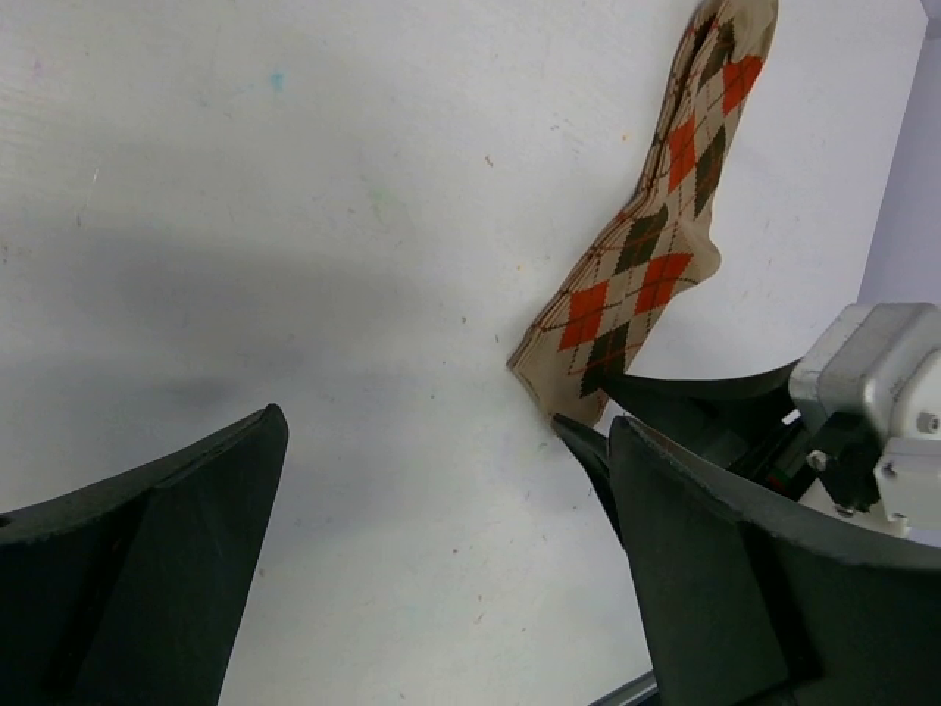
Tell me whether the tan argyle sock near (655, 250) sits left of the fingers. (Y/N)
N
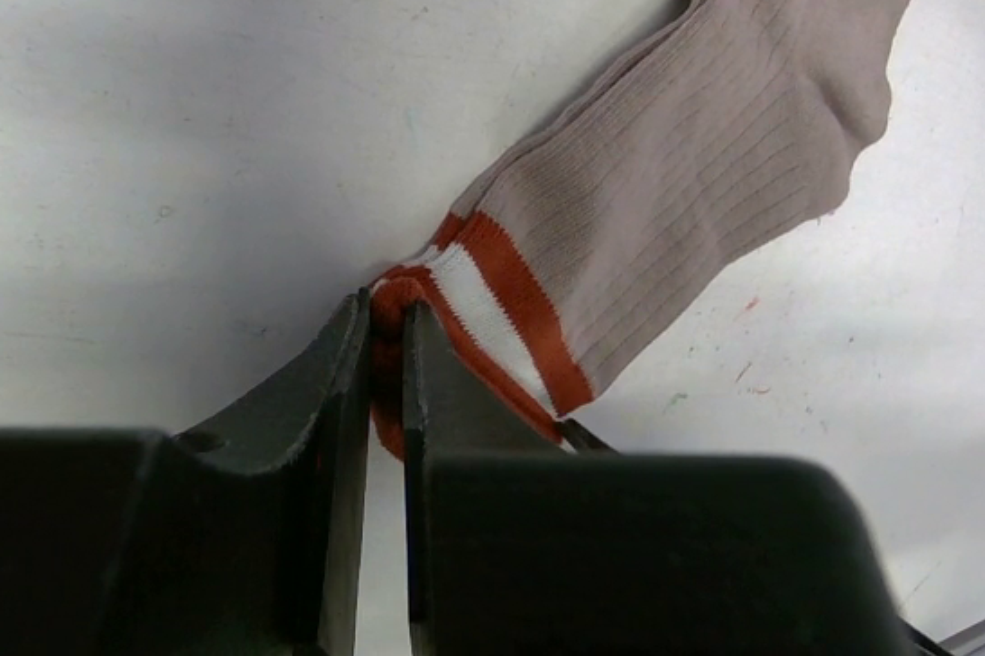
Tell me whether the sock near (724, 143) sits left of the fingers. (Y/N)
N
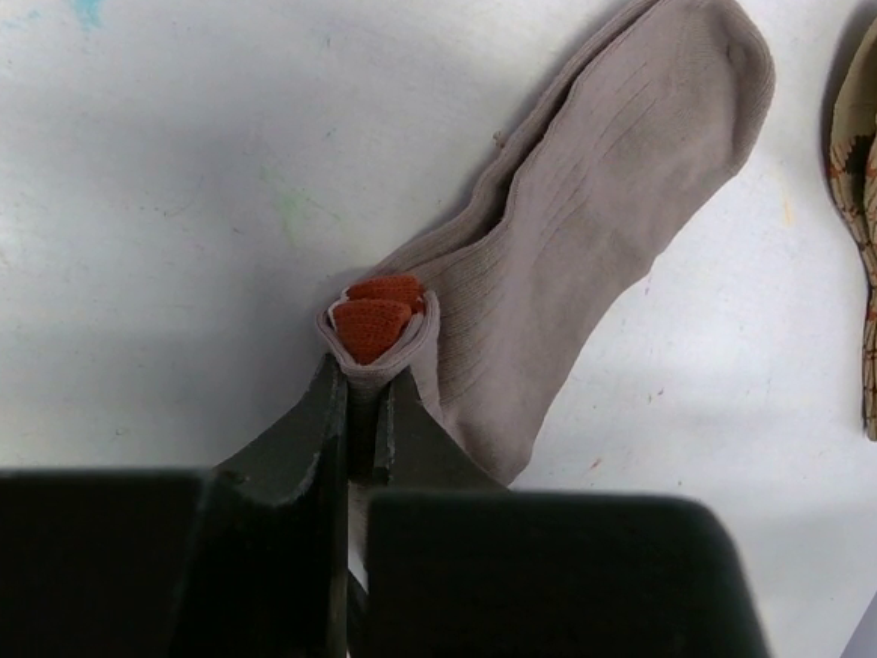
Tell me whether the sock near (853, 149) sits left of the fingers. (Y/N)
N
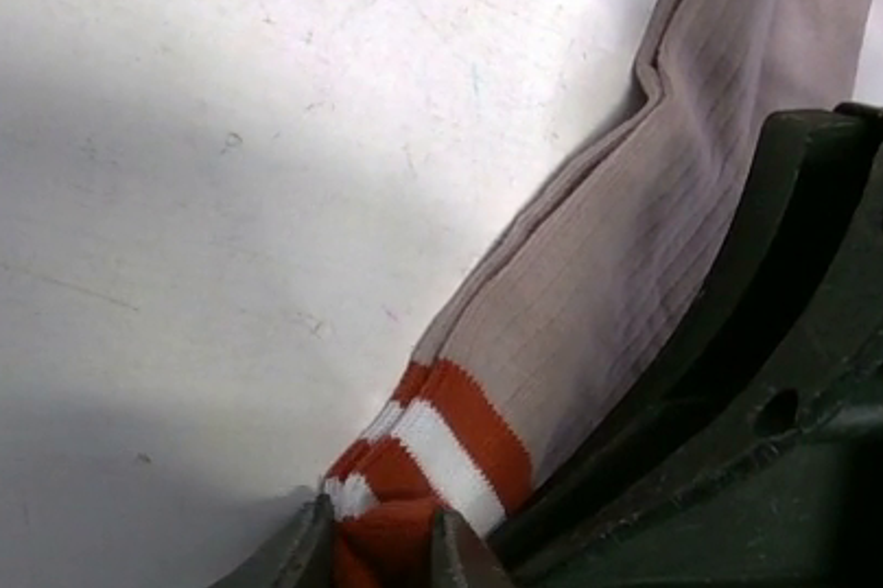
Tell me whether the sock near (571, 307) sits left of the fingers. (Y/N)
N
